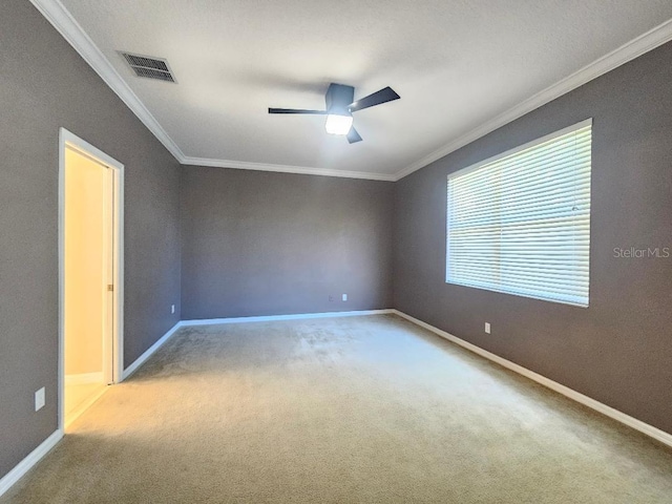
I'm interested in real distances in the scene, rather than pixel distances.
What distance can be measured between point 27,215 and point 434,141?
13.7 feet

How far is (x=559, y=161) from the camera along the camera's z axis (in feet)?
9.16

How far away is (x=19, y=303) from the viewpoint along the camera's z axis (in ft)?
5.46

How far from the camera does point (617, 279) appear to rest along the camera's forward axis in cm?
231

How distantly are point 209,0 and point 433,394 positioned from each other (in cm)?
337

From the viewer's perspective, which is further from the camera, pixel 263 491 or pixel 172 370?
pixel 172 370

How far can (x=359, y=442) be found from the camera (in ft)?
6.50

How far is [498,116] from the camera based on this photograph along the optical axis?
3.32 metres

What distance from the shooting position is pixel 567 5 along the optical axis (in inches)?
72.4

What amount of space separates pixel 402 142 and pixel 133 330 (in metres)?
4.03

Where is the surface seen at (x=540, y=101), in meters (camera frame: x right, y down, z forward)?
(1.98, -1.46, 2.90)

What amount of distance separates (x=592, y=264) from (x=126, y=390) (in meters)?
4.22

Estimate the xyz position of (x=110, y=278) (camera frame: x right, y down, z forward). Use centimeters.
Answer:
(-212, 25, 281)

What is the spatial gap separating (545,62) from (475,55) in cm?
61

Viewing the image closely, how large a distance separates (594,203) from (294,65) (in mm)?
2732

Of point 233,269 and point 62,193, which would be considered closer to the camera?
point 62,193

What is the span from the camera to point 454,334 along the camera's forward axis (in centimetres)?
422

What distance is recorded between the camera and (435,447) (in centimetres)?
194

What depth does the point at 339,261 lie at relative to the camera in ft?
19.1

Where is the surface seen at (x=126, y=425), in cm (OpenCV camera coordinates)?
(-152, 126, 217)

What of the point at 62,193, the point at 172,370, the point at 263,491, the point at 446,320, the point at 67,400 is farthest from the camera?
the point at 446,320

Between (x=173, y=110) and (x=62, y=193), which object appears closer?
(x=62, y=193)

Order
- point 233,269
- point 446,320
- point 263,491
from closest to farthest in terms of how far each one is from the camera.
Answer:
point 263,491 < point 446,320 < point 233,269
